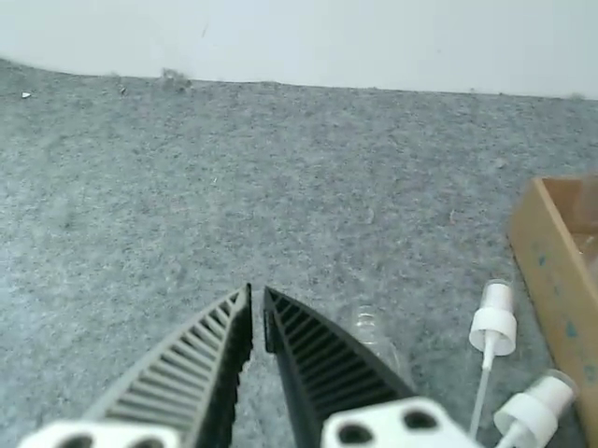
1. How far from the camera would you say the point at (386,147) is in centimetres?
38.4 cm
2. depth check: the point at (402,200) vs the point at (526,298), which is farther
the point at (402,200)
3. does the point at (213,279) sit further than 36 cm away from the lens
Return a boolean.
false
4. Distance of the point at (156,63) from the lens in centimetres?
49.2 cm
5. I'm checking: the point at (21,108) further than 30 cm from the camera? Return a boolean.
true
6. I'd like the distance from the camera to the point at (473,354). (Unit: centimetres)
24.9 cm
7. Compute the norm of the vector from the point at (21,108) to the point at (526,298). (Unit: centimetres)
48.6 cm
